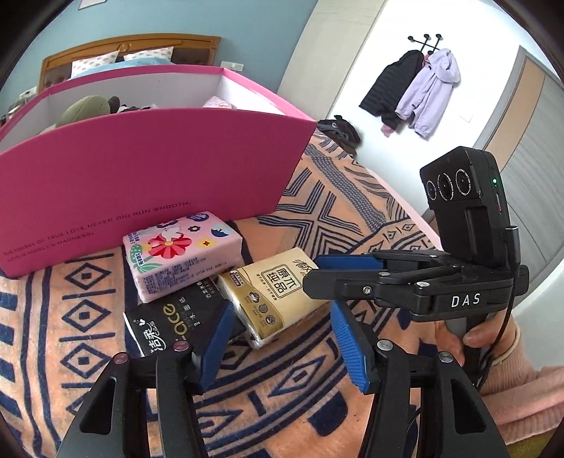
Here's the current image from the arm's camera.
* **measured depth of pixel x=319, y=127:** 56.3 inches
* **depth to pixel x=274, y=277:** 5.8 inches
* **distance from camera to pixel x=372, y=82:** 48.0 inches
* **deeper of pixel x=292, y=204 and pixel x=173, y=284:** Pixel x=292, y=204
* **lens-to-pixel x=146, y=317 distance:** 4.1 inches
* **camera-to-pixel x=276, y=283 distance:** 5.6 inches
